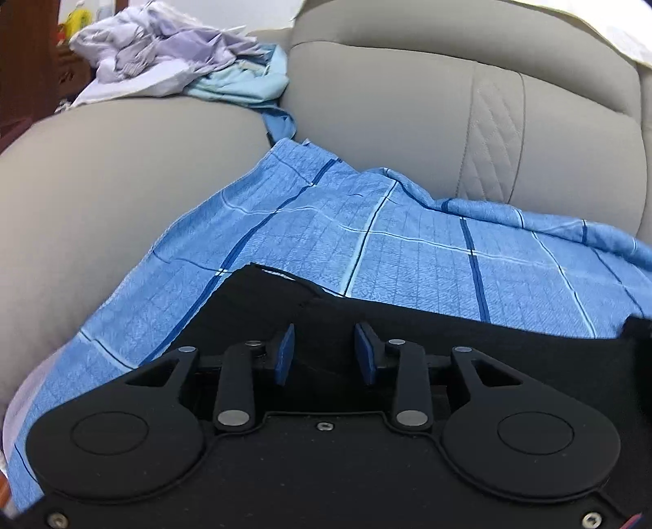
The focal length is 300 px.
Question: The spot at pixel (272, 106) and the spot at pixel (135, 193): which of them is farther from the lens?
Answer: The spot at pixel (272, 106)

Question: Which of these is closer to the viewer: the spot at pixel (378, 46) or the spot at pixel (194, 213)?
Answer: The spot at pixel (194, 213)

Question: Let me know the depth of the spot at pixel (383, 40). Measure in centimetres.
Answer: Approximately 41.0 cm

